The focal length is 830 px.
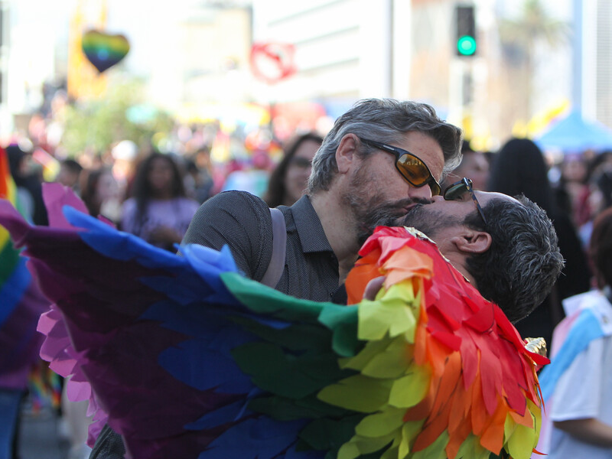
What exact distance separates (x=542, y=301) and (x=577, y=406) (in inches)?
43.8

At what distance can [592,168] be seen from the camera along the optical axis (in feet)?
37.3

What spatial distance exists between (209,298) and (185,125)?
3731 centimetres

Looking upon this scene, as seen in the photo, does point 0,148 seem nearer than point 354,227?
No

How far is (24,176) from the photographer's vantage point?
22.8 ft

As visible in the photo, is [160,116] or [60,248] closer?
[60,248]

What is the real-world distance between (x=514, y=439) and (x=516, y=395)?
95 mm

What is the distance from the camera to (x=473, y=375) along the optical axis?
1.55m

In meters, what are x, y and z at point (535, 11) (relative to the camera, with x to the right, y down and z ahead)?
(16.85, -16.07, 61.04)

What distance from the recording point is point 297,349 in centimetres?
146

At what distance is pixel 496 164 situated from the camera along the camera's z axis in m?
4.20

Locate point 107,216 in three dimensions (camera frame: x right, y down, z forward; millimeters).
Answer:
(-1701, -115, 7054)

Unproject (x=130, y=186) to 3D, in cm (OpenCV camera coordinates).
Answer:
(-156, -38, 732)

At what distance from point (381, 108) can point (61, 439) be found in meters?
5.20

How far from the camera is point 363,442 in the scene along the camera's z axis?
1.52 m

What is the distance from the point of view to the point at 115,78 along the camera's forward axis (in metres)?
38.0

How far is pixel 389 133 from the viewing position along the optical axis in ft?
6.89

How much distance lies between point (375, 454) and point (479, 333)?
0.32 meters

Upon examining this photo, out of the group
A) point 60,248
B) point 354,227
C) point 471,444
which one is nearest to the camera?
point 60,248

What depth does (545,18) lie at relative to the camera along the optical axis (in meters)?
61.8

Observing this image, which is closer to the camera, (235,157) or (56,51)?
(235,157)

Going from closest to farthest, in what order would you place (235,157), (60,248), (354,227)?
1. (60,248)
2. (354,227)
3. (235,157)

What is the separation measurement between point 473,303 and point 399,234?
200 mm
